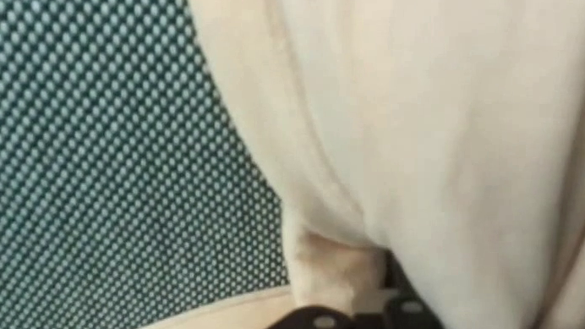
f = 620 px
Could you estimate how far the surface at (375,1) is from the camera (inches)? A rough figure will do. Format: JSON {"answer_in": 4}
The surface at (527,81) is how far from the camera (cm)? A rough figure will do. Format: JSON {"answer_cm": 10}
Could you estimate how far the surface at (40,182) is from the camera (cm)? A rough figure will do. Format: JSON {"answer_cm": 13}
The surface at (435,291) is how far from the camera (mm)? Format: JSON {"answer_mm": 114}
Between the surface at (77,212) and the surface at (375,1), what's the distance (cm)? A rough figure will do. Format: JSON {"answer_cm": 8}
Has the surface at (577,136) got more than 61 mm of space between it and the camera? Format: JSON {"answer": true}
